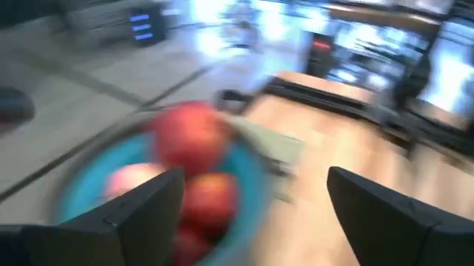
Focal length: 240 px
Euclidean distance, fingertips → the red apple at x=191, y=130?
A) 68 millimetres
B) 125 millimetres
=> B)
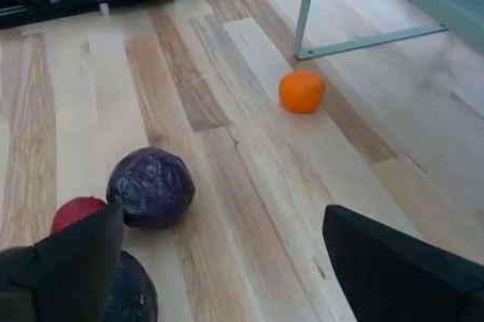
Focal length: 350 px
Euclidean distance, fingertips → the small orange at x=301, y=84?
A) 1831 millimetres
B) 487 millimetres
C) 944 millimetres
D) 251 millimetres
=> D)
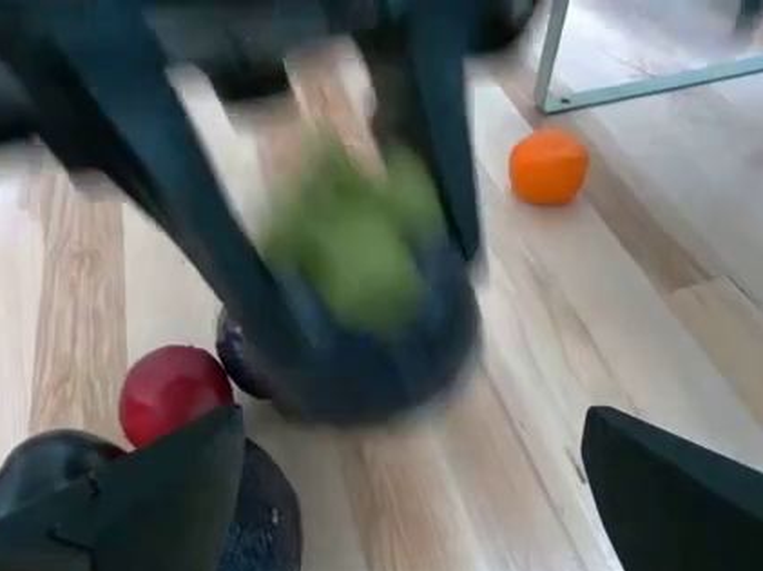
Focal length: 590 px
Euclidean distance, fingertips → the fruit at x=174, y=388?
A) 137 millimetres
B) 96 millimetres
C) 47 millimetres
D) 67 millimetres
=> A)
